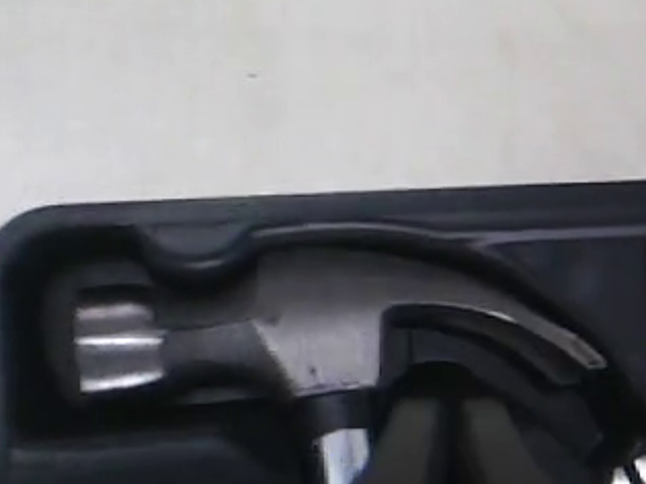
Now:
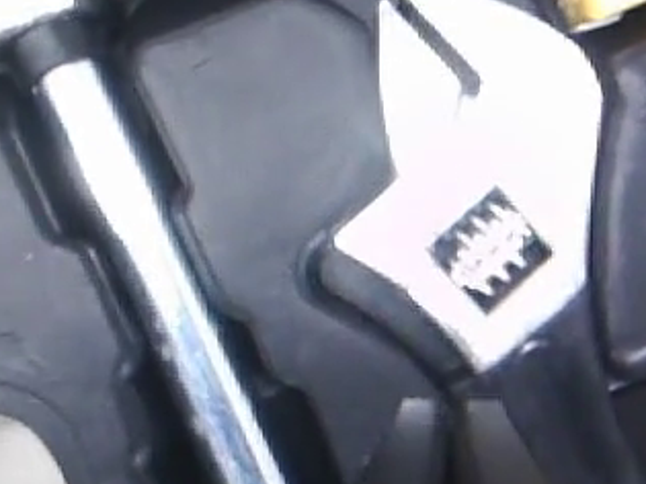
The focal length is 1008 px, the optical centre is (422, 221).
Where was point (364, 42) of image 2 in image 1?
out of view
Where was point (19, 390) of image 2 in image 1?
out of view
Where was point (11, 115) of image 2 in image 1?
[291, 466]
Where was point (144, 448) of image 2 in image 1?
out of view
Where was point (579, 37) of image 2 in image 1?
out of view
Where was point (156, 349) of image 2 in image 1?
out of view
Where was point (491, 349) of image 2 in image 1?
out of view
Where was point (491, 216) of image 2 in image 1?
out of view
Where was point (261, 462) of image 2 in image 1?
out of view
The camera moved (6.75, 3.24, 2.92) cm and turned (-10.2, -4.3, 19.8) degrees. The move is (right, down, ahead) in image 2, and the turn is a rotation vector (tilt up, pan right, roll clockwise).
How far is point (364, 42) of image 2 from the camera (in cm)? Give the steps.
Same point in image 1: out of view, so can't triangulate
Depth by eye ~ 17.3 cm
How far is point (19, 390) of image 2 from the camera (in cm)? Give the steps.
Same point in image 1: out of view, so can't triangulate
Depth by eye ~ 16.1 cm
